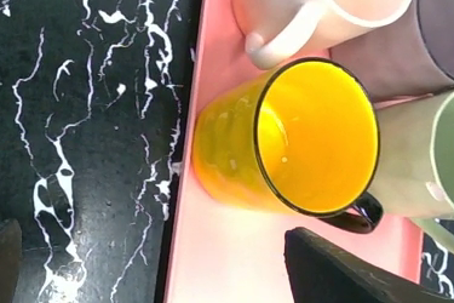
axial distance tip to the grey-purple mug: 180 millimetres.
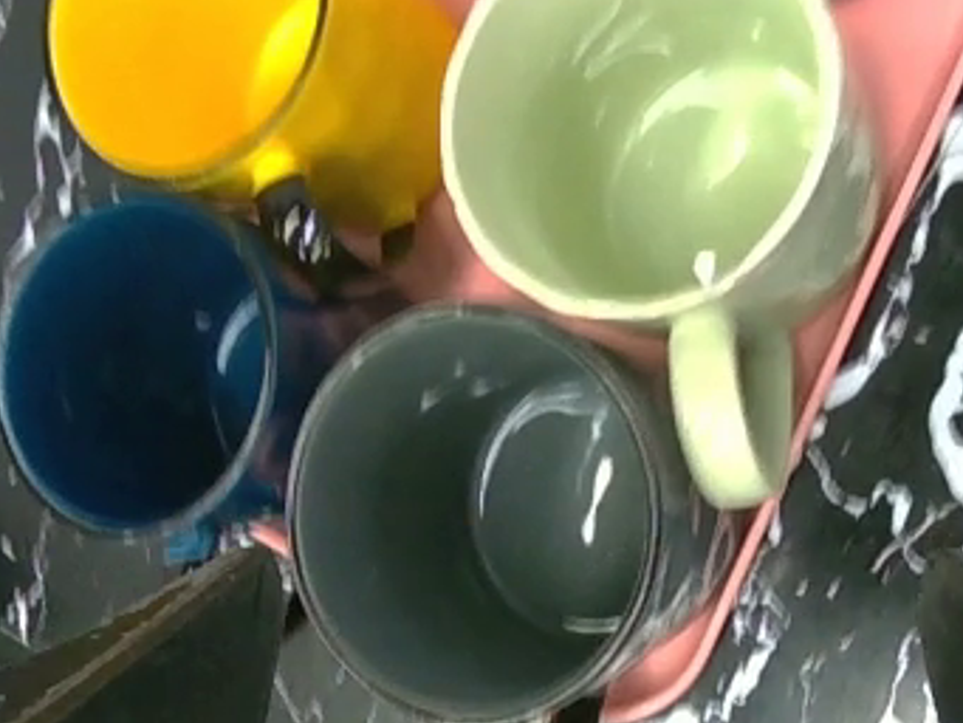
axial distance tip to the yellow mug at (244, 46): 227 millimetres.
